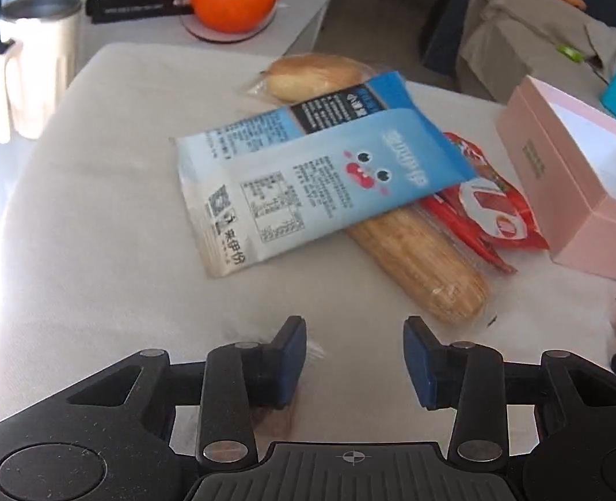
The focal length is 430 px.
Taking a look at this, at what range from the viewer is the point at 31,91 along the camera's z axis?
0.337 m

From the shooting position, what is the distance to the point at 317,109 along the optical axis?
23.1cm

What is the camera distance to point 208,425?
0.071m

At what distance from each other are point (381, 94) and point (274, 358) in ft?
0.604

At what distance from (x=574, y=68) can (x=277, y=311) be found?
1.569 m

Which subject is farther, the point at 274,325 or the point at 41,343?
the point at 274,325

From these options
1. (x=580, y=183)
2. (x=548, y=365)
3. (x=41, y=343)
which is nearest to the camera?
(x=548, y=365)

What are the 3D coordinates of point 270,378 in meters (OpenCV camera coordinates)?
(-0.009, 0.030, 0.098)

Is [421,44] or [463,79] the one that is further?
[421,44]

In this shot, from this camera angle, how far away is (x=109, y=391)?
8.2 cm

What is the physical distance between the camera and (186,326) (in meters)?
0.174

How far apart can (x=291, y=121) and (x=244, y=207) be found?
5.8 cm

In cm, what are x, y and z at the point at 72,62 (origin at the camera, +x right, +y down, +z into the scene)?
(-24.2, -18.1, 35.7)

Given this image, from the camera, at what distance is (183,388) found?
9.4 centimetres

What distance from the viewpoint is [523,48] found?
48.38 inches

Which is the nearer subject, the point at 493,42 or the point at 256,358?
the point at 256,358

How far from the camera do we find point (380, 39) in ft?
6.872

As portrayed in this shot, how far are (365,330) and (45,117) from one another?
381mm

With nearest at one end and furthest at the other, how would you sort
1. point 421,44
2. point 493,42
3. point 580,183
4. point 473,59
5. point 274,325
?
point 274,325 < point 580,183 < point 493,42 < point 473,59 < point 421,44

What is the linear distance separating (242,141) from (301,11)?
2.643 ft

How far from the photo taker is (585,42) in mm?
1437

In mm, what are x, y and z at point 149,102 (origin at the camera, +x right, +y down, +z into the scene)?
(-112, -100, 273)

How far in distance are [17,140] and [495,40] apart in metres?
1.617
